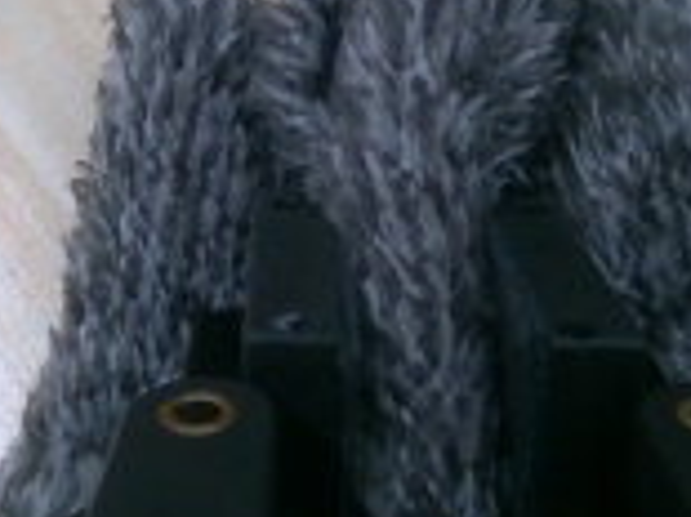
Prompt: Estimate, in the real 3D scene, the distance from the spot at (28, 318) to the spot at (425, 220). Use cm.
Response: 5.8 centimetres

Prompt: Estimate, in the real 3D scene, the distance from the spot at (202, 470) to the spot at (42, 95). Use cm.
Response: 8.0 centimetres

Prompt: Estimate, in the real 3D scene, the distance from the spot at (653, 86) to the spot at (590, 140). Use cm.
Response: 0.7 centimetres

